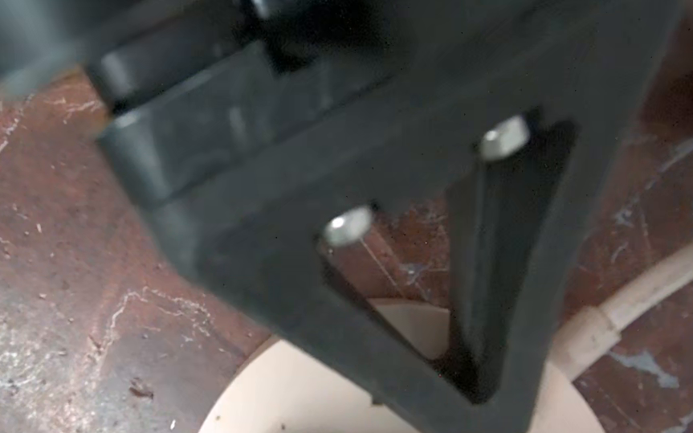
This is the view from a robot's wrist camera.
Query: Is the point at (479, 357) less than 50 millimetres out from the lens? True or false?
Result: false
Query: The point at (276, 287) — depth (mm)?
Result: roughly 65 millimetres
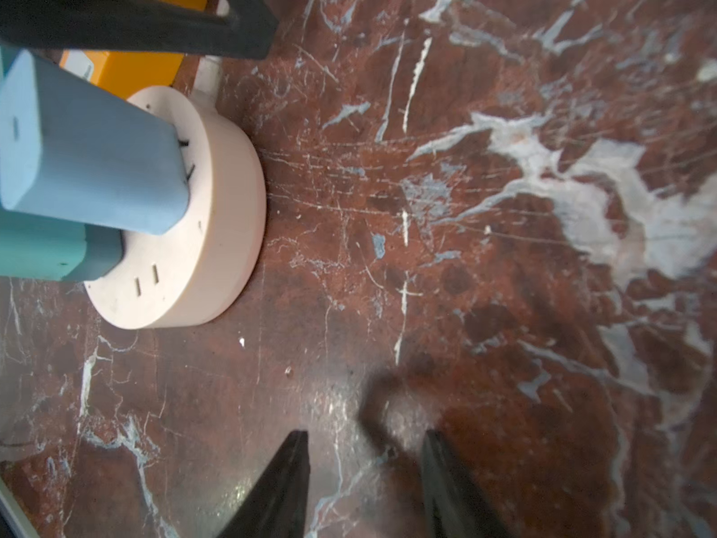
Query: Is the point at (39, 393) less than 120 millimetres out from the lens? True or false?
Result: false
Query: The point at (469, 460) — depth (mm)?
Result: roughly 94 millimetres
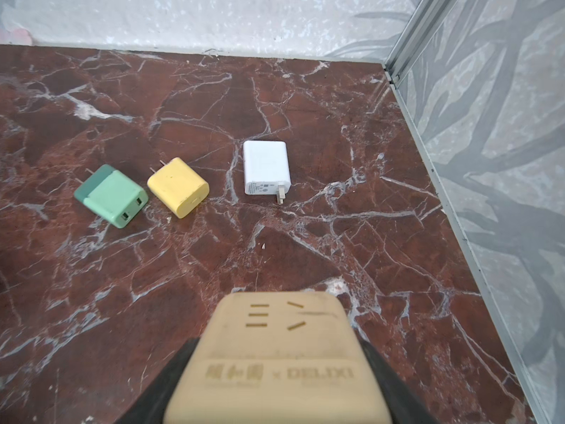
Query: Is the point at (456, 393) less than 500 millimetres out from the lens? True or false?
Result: true
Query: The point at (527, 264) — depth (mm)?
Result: roughly 301 millimetres
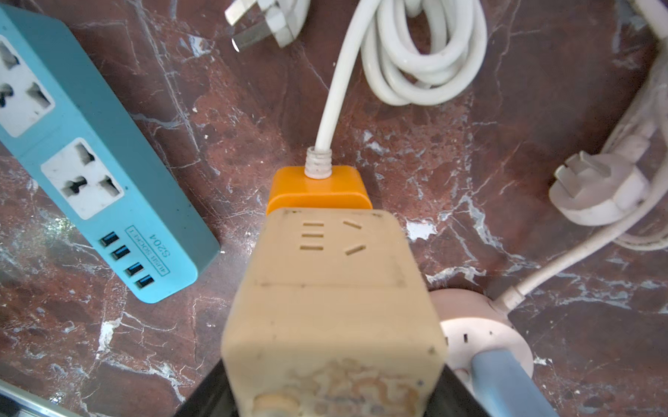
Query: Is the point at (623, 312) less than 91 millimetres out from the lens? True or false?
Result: false
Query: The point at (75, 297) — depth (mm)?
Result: roughly 198 millimetres
